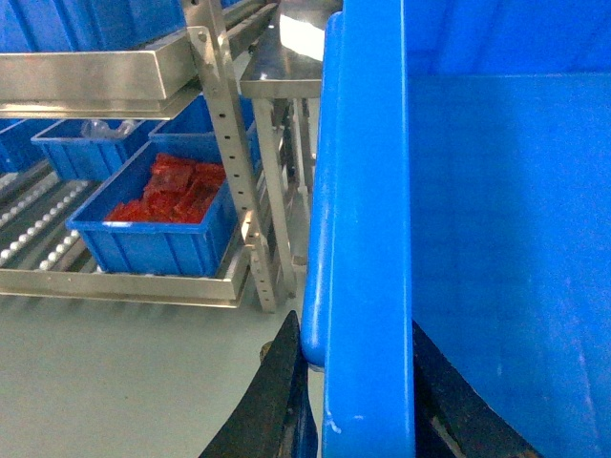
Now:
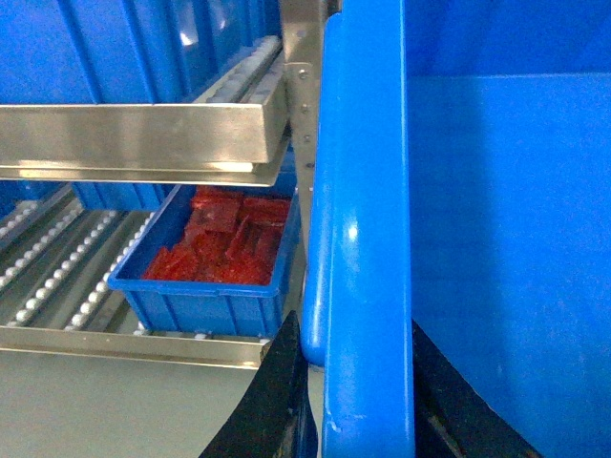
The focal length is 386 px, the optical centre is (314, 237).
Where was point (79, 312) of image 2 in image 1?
[47, 259]
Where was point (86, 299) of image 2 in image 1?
[53, 249]
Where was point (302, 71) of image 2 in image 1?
[200, 33]
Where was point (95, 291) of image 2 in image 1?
[62, 243]
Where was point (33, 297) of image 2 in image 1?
[7, 248]
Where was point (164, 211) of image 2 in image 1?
[123, 172]
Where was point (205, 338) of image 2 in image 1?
[152, 276]
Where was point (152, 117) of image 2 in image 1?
[75, 63]
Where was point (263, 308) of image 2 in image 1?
[198, 246]
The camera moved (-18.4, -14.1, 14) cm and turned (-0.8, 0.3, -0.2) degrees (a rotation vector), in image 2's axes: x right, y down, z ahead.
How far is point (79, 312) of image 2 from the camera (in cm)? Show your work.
In image 1: (47, 259)
Lens distortion: small
With the camera's turn undone = (47, 259) rotated by (0.8, -0.3, 0.2) degrees = (44, 253)
Parallax in y = 253 - 312 = -59 px
Pixels from centre = 253 - 237 = 16 px
Depth = (focal length * move down - pixels from centre * move ahead) / parallax = (386 * (-14.1) - 16 * 14) / (-59) = (-5442.6 - 224) / (-59) = -5666.6 / (-59) = 96.0 cm
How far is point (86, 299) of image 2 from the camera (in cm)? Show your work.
In image 1: (53, 249)
Lens distortion: small
With the camera's turn undone = (53, 249) rotated by (0.8, -0.3, 0.2) degrees = (50, 243)
Parallax in y = 243 - 299 = -56 px
Pixels from centre = 243 - 237 = 6 px
Depth = (focal length * move down - pixels from centre * move ahead) / parallax = (386 * (-14.1) - 6 * 14) / (-56) = (-5442.6 - 84) / (-56) = -5526.6 / (-56) = 98.7 cm
